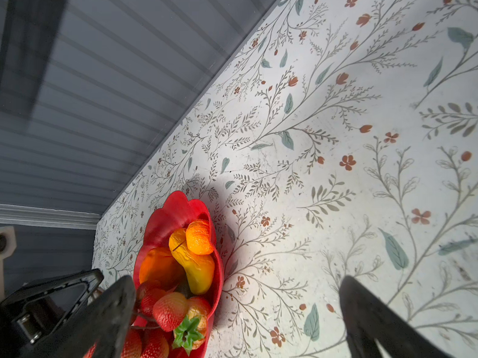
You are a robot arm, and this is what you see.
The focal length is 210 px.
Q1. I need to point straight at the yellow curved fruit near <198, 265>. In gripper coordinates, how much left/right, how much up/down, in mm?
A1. To line the gripper up with the yellow curved fruit near <198, 265> in its own frame, it should move 56 mm left and 168 mm down.

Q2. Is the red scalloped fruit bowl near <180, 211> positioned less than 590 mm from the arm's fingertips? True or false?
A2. True

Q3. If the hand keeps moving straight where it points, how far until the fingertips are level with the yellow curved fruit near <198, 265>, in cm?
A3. Roughly 15 cm.

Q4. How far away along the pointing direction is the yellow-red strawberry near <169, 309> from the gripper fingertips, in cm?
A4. That'd be 9 cm.

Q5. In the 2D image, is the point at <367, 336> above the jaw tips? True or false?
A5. False.

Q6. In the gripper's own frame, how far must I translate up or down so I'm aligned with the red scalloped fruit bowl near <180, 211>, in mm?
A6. The gripper should go 153 mm down.

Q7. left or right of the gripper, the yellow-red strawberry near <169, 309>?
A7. Left, judging by the image.

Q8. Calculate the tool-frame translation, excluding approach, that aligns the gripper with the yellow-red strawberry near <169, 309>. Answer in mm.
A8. Move the gripper 80 mm left and 165 mm down.

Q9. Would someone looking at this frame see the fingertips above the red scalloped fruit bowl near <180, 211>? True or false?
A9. False.

